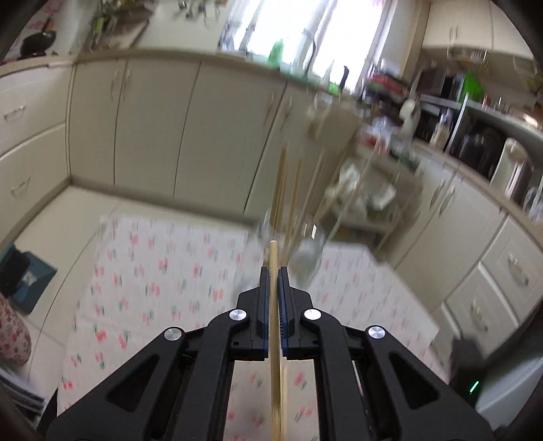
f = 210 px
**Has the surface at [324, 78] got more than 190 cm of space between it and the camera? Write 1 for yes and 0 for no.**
0

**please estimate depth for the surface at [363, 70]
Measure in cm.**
approximately 119.4 cm

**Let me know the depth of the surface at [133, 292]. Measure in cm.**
approximately 19.7 cm

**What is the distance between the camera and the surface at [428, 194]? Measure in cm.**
approximately 78.5 cm

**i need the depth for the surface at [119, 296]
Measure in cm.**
approximately 18.4 cm

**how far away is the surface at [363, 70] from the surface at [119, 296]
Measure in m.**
approximately 1.849 m

